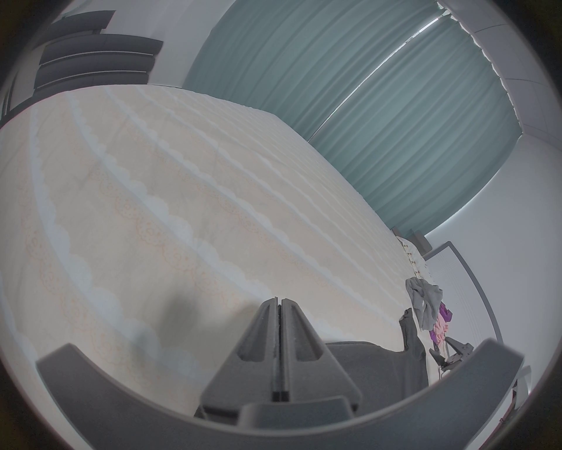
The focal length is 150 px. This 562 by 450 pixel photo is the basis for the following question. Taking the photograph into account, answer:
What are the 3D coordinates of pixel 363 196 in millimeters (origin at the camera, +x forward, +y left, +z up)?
(1381, -825, 288)

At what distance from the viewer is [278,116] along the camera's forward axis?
1.184 metres

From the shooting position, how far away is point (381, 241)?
1.929ft

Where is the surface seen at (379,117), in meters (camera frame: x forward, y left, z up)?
(0.967, -0.838, 0.906)

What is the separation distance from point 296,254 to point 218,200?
113 mm

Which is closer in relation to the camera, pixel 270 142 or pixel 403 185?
pixel 270 142

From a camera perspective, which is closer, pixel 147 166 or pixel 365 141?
pixel 147 166

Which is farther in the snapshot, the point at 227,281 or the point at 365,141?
the point at 365,141

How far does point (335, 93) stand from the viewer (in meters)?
0.974

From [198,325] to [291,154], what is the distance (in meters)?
0.491

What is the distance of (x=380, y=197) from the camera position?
1.351 meters

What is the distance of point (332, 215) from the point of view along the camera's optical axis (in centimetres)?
35.6

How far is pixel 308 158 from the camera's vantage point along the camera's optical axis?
60.2cm

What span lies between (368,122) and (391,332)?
1.435 meters

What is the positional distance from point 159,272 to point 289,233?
156 mm

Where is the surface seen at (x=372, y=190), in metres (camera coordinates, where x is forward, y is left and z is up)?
(1.331, -0.907, 0.345)

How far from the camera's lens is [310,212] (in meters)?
0.284

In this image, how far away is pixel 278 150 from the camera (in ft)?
1.305

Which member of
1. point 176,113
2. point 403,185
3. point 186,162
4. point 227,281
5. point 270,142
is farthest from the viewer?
point 403,185

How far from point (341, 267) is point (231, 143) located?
0.302m

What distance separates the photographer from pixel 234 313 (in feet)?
0.340

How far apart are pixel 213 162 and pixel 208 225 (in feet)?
0.357

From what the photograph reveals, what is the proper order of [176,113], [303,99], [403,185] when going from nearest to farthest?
1. [176,113]
2. [303,99]
3. [403,185]
